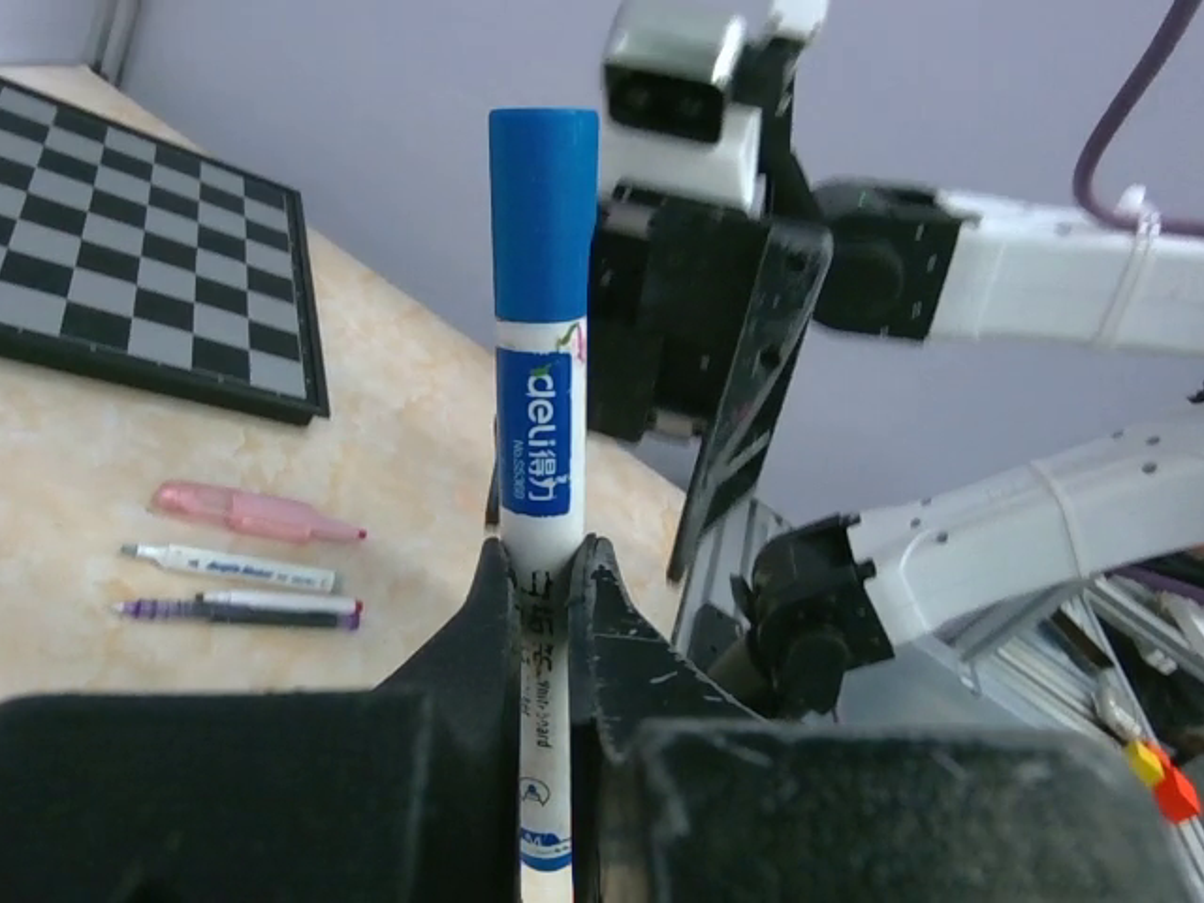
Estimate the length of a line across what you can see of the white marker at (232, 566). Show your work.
Physical size: about 10.6 cm
Endpoints: (123, 549), (335, 582)
Size in the image = sqrt((335 - 123)^2 + (582 - 549)^2) = 215 px
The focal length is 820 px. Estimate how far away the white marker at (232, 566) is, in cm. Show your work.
Depth = focal length * physical size / size in the image = 820 * 10.6 / 215 = 40.4 cm
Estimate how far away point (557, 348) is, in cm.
12.7
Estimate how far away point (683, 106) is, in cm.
26.9
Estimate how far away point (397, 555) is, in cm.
50.0
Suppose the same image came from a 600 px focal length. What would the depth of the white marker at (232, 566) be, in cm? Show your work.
Depth = focal length * physical size / size in the image = 600 * 10.6 / 215 = 29.6 cm
